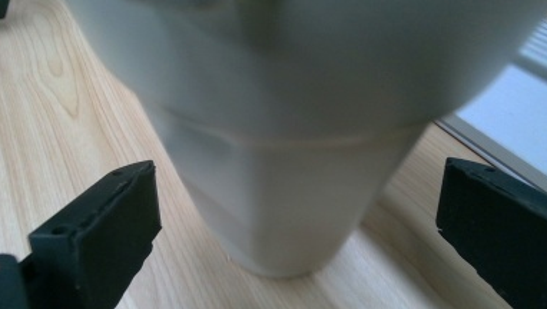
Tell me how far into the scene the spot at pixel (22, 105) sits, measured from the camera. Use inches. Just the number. 7.7
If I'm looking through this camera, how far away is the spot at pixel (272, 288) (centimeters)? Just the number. 13.8
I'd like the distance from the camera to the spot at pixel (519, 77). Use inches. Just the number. 7.8
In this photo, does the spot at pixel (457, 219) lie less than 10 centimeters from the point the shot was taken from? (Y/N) Y
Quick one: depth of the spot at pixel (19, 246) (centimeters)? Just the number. 14.3
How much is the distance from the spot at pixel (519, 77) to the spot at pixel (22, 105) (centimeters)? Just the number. 31.9
